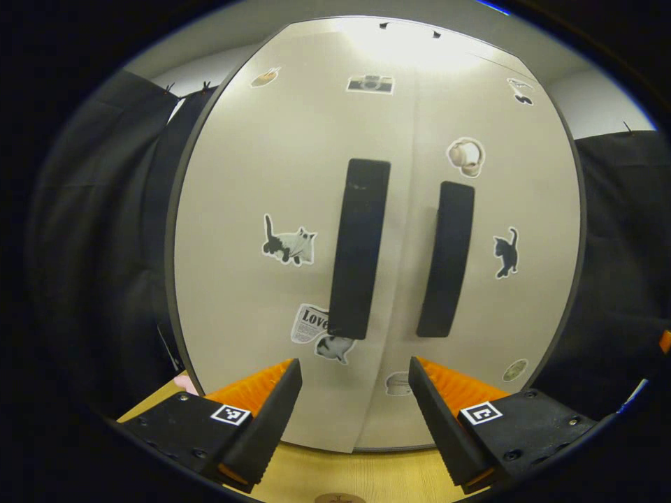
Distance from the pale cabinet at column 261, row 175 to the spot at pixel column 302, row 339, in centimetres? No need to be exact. 18 centimetres
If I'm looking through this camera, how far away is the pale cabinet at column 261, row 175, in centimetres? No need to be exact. 18 centimetres
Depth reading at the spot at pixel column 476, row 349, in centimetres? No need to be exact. 18 centimetres
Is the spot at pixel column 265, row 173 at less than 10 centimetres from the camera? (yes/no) No
